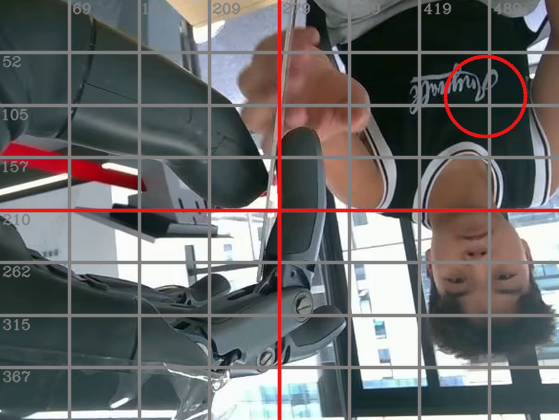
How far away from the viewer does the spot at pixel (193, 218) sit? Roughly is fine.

Maybe 1.4 m.

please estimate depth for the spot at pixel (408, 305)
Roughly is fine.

3.6 m.

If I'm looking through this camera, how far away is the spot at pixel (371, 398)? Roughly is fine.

Somewhere near 3.5 m.

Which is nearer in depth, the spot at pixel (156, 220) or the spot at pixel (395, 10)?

the spot at pixel (395, 10)

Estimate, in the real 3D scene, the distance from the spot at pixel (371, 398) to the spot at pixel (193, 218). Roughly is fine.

I get 2.9 m.

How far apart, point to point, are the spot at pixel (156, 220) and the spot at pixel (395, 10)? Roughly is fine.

Approximately 0.9 m.

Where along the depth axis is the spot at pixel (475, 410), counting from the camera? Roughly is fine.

Depth: 3.3 m.

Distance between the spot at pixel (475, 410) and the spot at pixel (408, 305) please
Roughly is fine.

Looks like 0.9 m.

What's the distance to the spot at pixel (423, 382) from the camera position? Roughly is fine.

I'd say 3.4 m.

